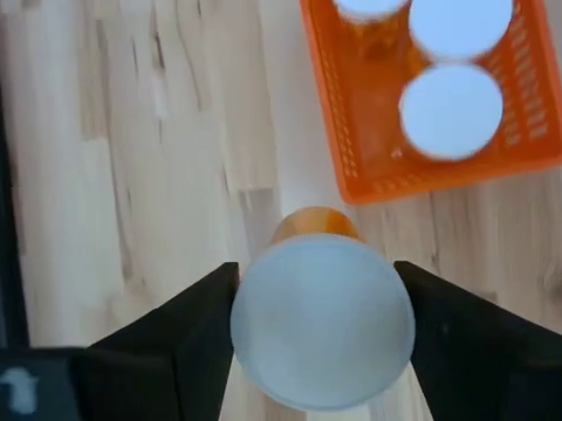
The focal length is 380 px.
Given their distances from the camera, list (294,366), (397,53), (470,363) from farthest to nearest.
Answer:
(397,53), (294,366), (470,363)

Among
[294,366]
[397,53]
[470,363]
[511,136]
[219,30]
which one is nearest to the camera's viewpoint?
[470,363]

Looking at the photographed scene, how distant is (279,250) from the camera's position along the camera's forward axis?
0.280ft

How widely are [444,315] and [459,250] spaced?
18.2 centimetres

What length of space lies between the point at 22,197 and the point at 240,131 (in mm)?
192

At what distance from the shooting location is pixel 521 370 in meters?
0.055

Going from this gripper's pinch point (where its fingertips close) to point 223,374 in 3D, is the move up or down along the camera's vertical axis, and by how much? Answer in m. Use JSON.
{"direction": "down", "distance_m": 0.018}

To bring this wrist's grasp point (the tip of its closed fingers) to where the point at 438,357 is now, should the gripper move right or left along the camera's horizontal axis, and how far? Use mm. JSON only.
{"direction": "right", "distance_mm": 22}

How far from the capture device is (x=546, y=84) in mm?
181

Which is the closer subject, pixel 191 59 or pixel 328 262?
pixel 328 262

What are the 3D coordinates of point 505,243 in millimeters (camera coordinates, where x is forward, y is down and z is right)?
(234, 21, 141)

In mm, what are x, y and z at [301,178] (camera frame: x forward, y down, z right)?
(261, -22, 14)

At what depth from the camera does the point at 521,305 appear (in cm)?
23.2

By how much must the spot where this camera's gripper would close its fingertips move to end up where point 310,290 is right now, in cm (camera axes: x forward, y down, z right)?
(-2.4, -0.2, -0.5)

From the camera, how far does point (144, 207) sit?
0.287 m

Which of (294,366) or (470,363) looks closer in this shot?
(470,363)

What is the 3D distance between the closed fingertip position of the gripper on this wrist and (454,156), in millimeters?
108

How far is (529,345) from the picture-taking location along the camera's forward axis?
0.059 m

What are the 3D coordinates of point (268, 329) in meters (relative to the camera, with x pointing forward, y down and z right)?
(0.087, 0.027, -0.003)

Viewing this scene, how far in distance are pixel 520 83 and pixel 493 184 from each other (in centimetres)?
6.4

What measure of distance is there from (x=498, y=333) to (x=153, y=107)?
0.906 feet

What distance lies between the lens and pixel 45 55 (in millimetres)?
305

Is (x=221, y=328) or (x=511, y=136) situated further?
(x=511, y=136)

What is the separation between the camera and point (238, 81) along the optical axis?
271 mm

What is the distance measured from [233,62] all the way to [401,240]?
6.70 inches

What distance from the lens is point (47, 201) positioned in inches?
12.01

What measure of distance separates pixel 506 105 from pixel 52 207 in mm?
330
